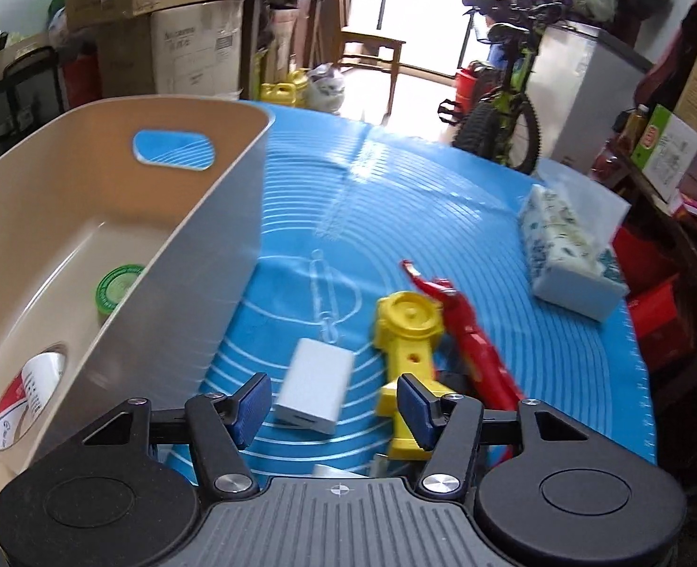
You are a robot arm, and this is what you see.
The distance from the camera to point (507,392) is 19 centimetres.
Looking through the camera, point (396,286) is about 28 centimetres away.
Along the viewing axis, point (138,55) lies beyond point (386,388) by 45 centimetres.
Point (210,350) is at a depth of 19 centimetres.
Of point (424,143) and point (485,50), the one in front from the camera's view is point (424,143).
